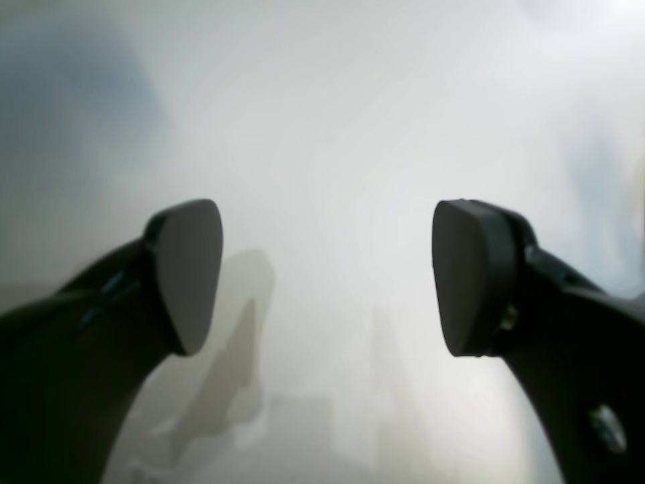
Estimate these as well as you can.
> In this picture, how far from the camera is the point at (107, 99) in millimeters? Leave out the unit.
227
> Range to the point at (229, 392) in millimeters? Leave out the unit.
221
> I need to know if the point at (280, 95) is closer than 600 millimeters to the camera. True or false?
true
> Checking: how far is the point at (107, 99) from the point at (378, 75) in millimeters? Leave out the unit.
171
> Depth to the point at (378, 75), please. In millimeters, please. Leave out the unit.
245
> How far is the point at (467, 462) from me, looking through this camera in millimeters? Leave out the unit.
232
